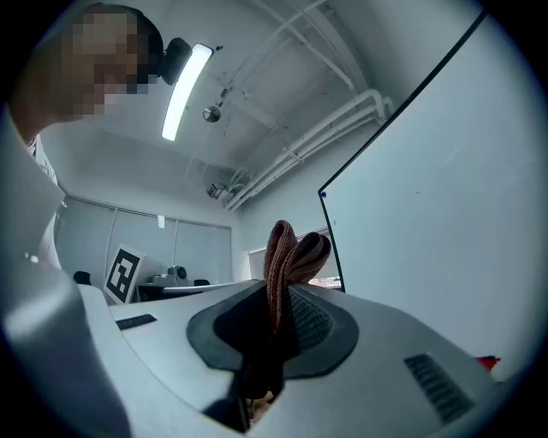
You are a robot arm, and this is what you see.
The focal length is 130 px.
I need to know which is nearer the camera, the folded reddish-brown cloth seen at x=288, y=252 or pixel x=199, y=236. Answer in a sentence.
The folded reddish-brown cloth seen at x=288, y=252 and pixel x=199, y=236 differ in depth, and the closer of them is the folded reddish-brown cloth seen at x=288, y=252.
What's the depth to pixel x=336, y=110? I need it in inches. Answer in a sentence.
The camera is separated from pixel x=336, y=110 by 47.1 in.
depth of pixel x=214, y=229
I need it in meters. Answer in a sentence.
The camera sees pixel x=214, y=229 at a depth of 2.836 m.
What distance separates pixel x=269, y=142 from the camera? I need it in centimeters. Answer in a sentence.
The distance from the camera to pixel x=269, y=142 is 242.2 cm.
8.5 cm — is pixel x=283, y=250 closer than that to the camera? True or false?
False
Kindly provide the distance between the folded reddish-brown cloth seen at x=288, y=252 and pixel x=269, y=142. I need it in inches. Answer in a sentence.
From the folded reddish-brown cloth seen at x=288, y=252 to pixel x=269, y=142 it is 109.9 in.
